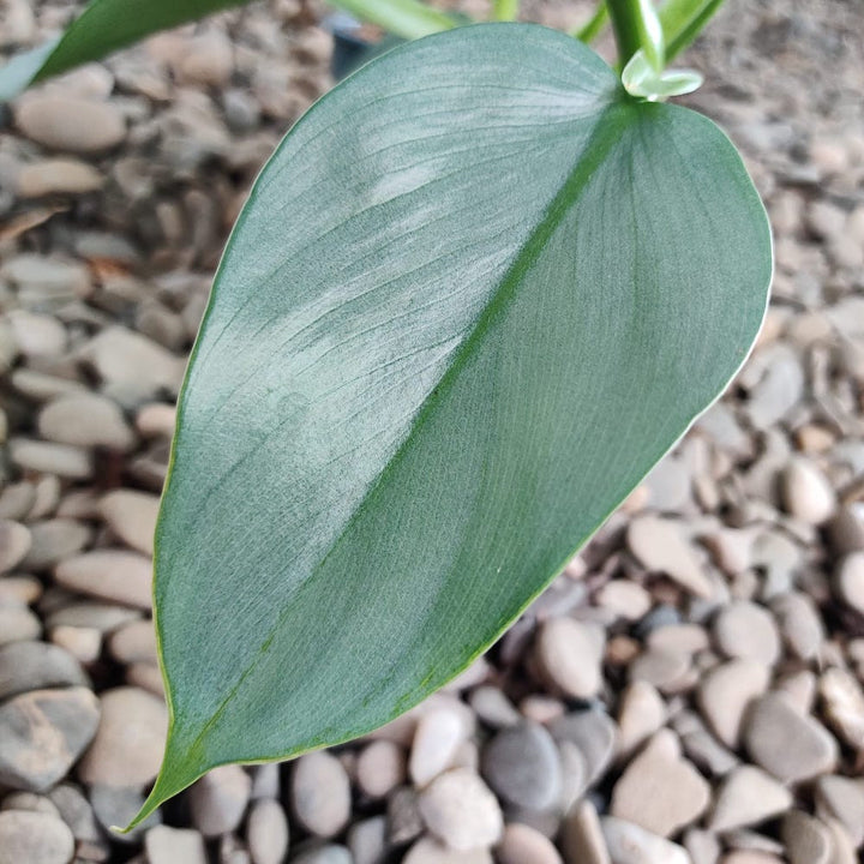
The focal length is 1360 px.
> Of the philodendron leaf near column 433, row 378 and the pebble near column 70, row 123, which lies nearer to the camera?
philodendron leaf
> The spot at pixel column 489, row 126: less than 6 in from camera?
Nope.
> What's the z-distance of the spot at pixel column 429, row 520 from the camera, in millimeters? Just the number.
267
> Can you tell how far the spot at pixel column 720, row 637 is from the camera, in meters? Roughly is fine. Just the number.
0.39
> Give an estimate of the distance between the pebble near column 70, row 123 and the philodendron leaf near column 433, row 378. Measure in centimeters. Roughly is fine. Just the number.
26
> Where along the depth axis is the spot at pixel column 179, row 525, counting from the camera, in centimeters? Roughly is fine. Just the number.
26
